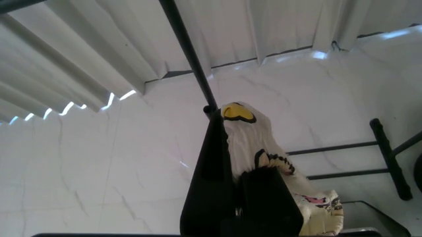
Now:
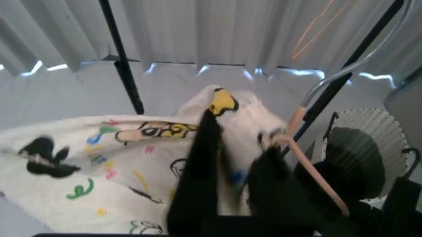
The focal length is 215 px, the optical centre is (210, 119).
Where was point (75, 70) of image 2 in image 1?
[143, 94]
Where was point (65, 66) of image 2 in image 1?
[133, 91]
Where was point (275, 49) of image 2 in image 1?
[355, 17]
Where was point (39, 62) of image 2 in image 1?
[112, 94]
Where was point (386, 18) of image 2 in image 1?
out of view
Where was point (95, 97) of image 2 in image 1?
[167, 117]
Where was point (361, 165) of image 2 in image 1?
out of view
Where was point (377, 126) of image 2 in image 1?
out of view
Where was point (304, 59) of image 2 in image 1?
[398, 17]
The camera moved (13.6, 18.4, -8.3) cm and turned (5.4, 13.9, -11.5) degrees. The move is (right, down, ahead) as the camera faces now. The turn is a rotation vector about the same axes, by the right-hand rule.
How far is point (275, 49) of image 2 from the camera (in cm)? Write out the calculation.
In image 1: (355, 17)
Lens distortion: small
Without the rotation = (355, 17) rotated by (-5.4, -13.9, 11.5) degrees = (298, 73)
Shift in y = 73 − 49 = 24 px
Pixels from centre = 73 − 119 = -46 px
Depth = (focal length × move down − pixels from centre × move ahead) / shift = (215 × 18.4 − (-46) × (-8.3)) / 24 = (3956 − 381.8) / 24 = 3574.2 / 24 = 148.9 cm
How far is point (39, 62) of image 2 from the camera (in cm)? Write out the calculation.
In image 1: (112, 94)
Lens distortion: small
Without the rotation = (112, 94) rotated by (-5.4, -13.9, 11.5) degrees = (48, 85)
Shift in y = 85 − 62 = 23 px
Pixels from centre = 85 − 119 = -34 px
Depth = (focal length × move down − pixels from centre × move ahead) / shift = (215 × 18.4 − (-34) × (-8.3)) / 23 = (3956 − 282.2) / 23 = 3673.8 / 23 = 159.7 cm
